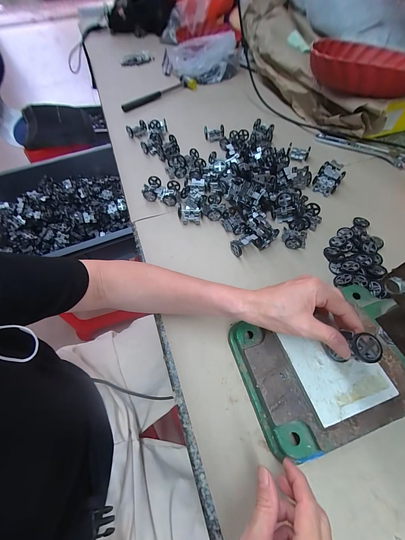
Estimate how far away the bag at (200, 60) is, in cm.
75.9
